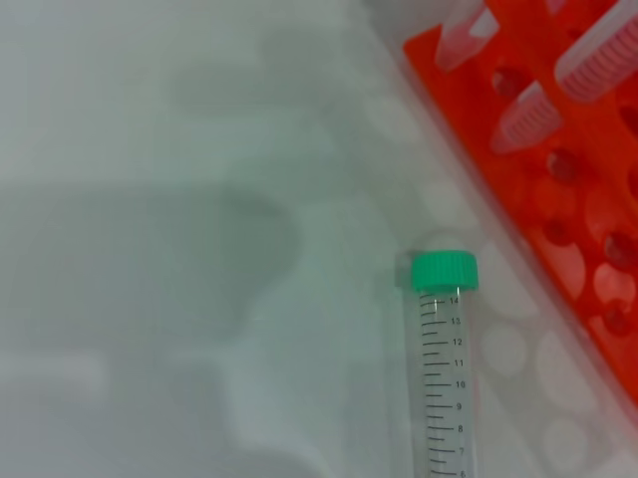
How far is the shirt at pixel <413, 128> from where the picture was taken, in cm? shirt not found
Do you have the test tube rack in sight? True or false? true
